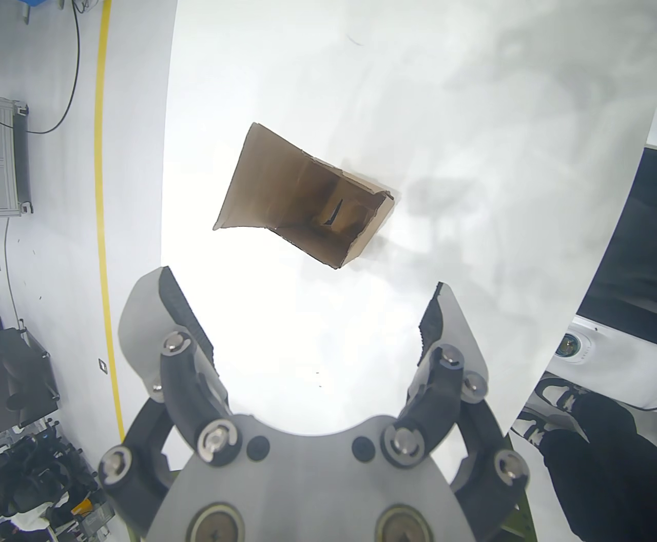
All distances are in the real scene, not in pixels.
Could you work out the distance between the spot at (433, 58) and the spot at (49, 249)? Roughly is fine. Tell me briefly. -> Roughly 314 centimetres in a straight line.
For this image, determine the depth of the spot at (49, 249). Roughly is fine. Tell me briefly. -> About 208 centimetres.
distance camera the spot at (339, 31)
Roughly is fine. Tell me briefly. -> Its depth is about 27 centimetres.
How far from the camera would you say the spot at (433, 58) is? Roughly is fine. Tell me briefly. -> Depth: 24 centimetres.
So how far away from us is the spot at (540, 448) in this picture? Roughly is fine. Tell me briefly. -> Approximately 68 centimetres.
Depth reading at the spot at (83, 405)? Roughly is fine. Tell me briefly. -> 254 centimetres, roughly.
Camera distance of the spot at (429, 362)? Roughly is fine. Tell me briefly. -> 8 centimetres or so.
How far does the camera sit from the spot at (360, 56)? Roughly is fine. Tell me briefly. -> Estimated at 27 centimetres.
